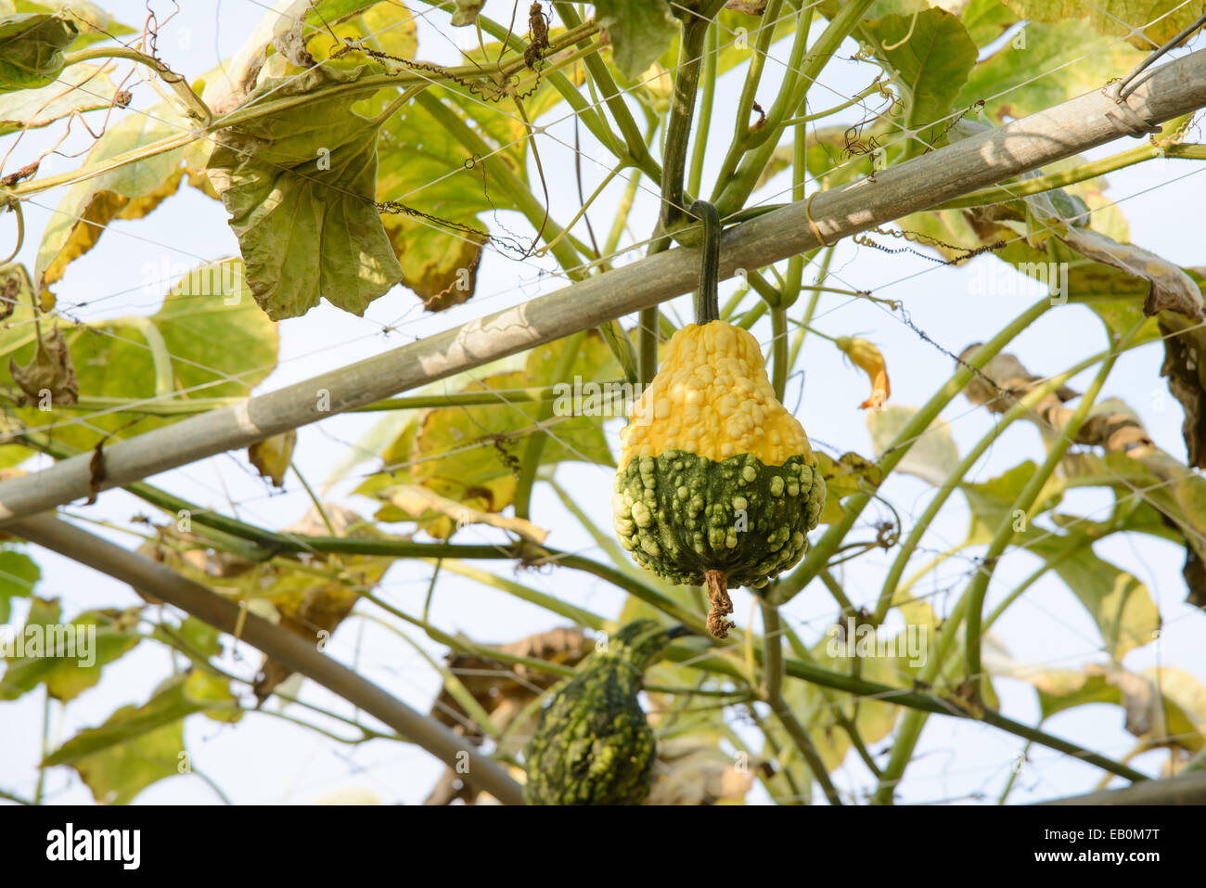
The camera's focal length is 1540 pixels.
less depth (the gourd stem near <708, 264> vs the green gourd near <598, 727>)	The gourd stem
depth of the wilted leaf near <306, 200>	25in
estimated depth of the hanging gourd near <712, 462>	21in
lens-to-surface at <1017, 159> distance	21in
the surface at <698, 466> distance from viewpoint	21in
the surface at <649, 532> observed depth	22in
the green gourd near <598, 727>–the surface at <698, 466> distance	11in
